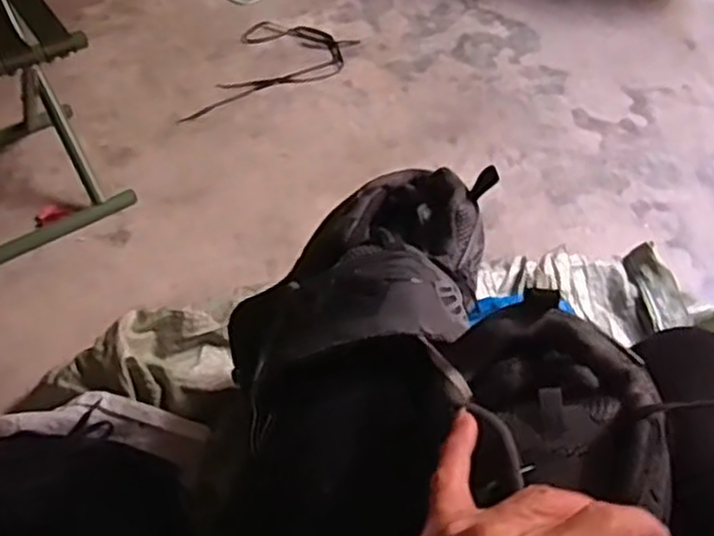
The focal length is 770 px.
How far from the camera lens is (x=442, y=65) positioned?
1454 millimetres

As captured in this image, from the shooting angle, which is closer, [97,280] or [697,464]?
[697,464]

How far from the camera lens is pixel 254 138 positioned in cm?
130.5

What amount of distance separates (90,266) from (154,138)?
0.300 m

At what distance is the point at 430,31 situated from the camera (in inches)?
60.01

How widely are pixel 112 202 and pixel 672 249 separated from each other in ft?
2.809

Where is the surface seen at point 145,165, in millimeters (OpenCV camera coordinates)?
(-352, -171, 1282)

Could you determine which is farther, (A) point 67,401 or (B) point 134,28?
(B) point 134,28

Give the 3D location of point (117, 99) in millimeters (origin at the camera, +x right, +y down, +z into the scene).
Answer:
(-431, -303, 1384)

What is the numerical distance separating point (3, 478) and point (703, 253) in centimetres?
98.7

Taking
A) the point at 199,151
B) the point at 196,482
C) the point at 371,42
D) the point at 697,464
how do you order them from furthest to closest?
the point at 371,42
the point at 199,151
the point at 196,482
the point at 697,464

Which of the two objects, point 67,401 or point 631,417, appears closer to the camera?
point 631,417

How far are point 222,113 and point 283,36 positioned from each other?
24.7 cm

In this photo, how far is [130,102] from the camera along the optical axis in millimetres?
1378

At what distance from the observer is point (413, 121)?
1.359 metres

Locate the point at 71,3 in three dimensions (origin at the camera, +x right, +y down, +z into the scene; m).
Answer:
(-0.588, -0.545, 1.589)

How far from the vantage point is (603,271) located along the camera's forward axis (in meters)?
1.043

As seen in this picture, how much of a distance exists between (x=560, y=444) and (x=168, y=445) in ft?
1.959

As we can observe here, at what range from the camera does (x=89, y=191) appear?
1159 millimetres

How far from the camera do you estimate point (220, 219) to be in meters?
1.189

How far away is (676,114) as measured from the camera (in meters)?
1.370

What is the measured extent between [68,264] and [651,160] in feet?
3.113

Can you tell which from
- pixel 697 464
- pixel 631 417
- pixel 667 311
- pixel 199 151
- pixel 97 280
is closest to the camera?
pixel 631 417
